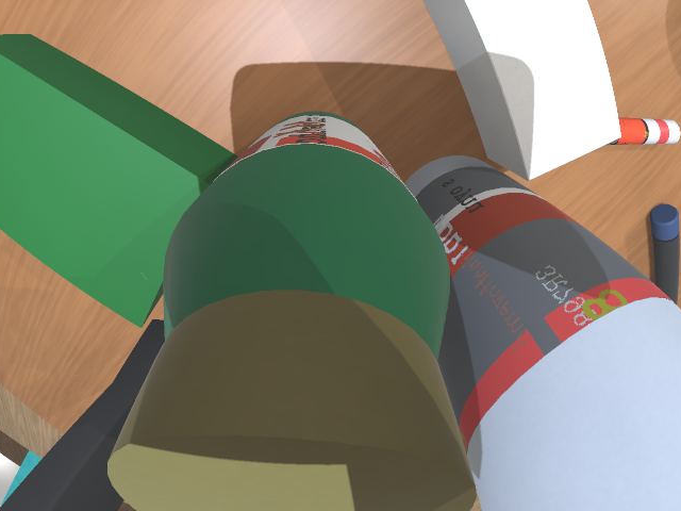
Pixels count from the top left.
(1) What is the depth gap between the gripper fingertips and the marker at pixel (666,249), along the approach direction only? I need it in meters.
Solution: 0.009 m more.
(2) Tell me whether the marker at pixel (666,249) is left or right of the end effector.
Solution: That's right.
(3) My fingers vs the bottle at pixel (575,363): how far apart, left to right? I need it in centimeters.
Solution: 3.1 cm to the right or so.
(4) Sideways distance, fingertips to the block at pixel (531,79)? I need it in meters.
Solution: Roughly 0.054 m to the right for the block at pixel (531,79).
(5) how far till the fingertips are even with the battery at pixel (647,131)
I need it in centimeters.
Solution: 1.4 cm.
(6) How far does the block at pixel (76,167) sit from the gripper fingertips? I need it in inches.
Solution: 3.6 in in a straight line.
